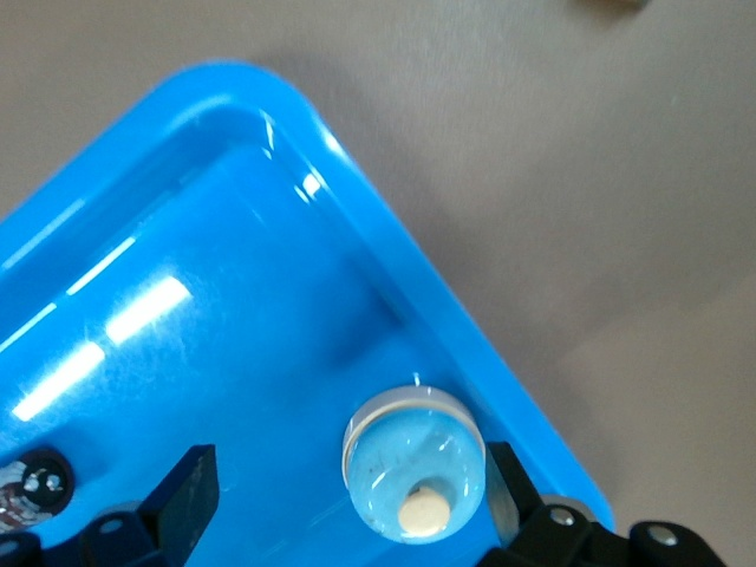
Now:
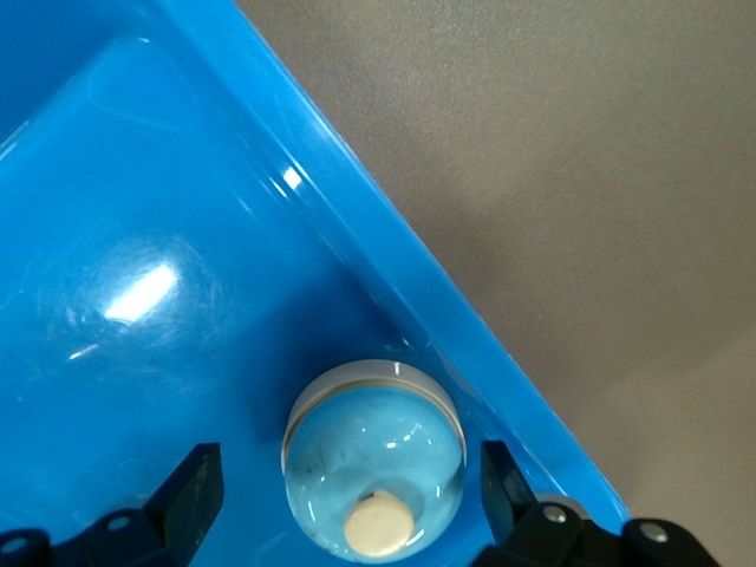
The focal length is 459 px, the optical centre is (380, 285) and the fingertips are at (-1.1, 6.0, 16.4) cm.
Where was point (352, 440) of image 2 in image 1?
[402, 448]
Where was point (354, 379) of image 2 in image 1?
[400, 403]
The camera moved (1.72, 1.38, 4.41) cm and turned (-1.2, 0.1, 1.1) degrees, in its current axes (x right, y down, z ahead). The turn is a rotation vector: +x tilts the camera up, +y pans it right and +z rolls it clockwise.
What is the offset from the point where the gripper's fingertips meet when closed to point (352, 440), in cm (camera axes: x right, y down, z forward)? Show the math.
Match in image 1: (402, 448)
Lens distortion: small
Without the rotation = (402, 448) rotated by (1.2, -0.1, -1.1) degrees = (404, 437)
Shift in x = 404 − 352 = 52 px
Pixels from centre = 404 − 380 = 24 px
Depth = (focal length × move right − pixels from centre × move ahead) ÷ shift = (459 × 1.72 − 24 × 4.41) ÷ 52 = (789.48 − 105.84) ÷ 52 = 683.64 ÷ 52 = 13.1 cm
Right of the camera = (x − centre x) × depth ÷ focal length = (352 − 380) × 13.1 ÷ 459 = -0.8 cm
Down from the camera = (y − centre y) × depth ÷ focal length = (440 − 285) × 13.1 ÷ 459 = 4.4 cm
From the fingertips = (right, down, depth) − fingertips = (-0.8, 4.4, 13.1) − (-1.1, 6.0, 16.4) = (0.3, -1.6, -3.3) cm
If I closed now, would that point be between the fingertips? no
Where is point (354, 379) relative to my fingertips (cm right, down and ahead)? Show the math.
Match in image 1: (400, 403)
Lens distortion: small
Without the rotation = (400, 403) rotated by (1.2, -0.1, -1.1) degrees = (401, 392)
Shift in x = 401 − 354 = 47 px
Pixels from centre = 401 − 380 = 21 px
Depth = (focal length × move right − pixels from centre × move ahead) ÷ shift = (459 × 1.72 − 21 × 4.41) ÷ 47 = (789.48 − 92.61) ÷ 47 = 696.87 ÷ 47 = 14.8 cm
Right of the camera = (x − centre x) × depth ÷ focal length = (354 − 380) × 14.8 ÷ 459 = -0.8 cm
Down from the camera = (y − centre y) × depth ÷ focal length = (379 − 285) × 14.8 ÷ 459 = 3.0 cm
From the fingertips = (right, down, depth) − fingertips = (-0.8, 3.0, 14.8) − (-1.1, 6.0, 16.4) = (0.3, -3.0, -1.6) cm
If I closed now, would that point be between the fingertips? no
